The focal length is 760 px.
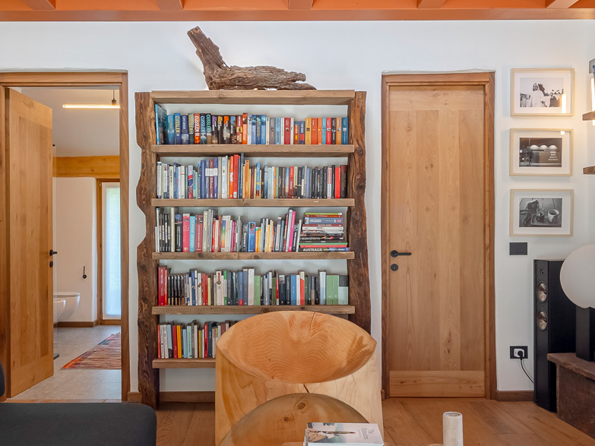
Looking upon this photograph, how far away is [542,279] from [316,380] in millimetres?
1941

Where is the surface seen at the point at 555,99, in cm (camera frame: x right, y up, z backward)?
(173, 81, -532)

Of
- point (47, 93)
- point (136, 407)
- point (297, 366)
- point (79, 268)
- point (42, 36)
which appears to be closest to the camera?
point (136, 407)

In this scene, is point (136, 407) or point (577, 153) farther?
point (577, 153)

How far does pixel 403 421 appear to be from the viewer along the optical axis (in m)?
4.59

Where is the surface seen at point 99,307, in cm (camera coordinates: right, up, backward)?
(-267, -115, -1017)

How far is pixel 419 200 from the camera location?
210 inches

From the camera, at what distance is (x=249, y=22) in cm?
517

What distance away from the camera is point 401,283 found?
529cm

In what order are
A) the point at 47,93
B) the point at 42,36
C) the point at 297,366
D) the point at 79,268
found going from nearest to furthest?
the point at 297,366
the point at 42,36
the point at 47,93
the point at 79,268

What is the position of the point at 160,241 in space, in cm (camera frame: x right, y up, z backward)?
(-88, -13, -493)

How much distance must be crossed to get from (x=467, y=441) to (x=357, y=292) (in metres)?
1.21

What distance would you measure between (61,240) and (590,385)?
7.62 meters

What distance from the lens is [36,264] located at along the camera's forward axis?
18.6ft

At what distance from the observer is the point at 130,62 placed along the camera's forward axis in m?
5.17

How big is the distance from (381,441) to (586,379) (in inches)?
86.0

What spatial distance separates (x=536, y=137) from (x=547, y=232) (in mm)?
643

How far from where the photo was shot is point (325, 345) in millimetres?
4322

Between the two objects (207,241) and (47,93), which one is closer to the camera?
(207,241)

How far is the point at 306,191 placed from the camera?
198 inches

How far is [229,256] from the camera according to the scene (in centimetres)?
487

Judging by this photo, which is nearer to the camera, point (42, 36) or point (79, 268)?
point (42, 36)

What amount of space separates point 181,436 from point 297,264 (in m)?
1.48
